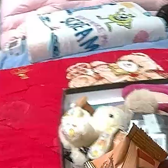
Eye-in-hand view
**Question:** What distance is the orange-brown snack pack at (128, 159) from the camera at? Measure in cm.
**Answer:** 11.1

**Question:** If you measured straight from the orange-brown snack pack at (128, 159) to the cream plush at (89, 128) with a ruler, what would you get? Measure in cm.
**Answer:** 15.4

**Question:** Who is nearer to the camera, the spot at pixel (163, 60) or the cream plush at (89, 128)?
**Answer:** cream plush at (89, 128)

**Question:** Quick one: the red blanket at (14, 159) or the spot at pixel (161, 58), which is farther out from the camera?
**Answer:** spot at pixel (161, 58)

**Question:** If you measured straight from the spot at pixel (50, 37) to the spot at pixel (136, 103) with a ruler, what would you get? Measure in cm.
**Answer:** 49.1

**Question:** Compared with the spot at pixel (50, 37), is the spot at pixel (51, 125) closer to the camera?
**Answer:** Yes

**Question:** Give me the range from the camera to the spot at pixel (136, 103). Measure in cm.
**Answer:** 29.9

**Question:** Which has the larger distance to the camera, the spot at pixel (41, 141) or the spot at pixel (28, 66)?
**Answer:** spot at pixel (28, 66)

